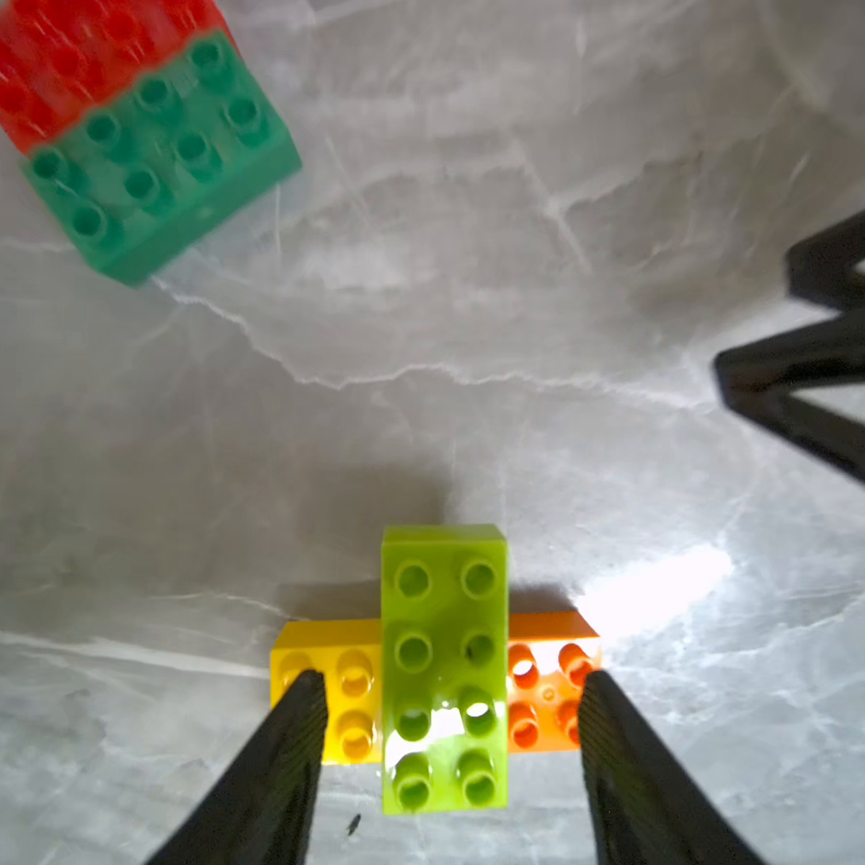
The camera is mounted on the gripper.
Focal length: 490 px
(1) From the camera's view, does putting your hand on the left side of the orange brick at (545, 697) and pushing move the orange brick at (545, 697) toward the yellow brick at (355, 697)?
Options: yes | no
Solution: no
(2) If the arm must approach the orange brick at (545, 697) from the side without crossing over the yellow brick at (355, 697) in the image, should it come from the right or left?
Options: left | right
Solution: right
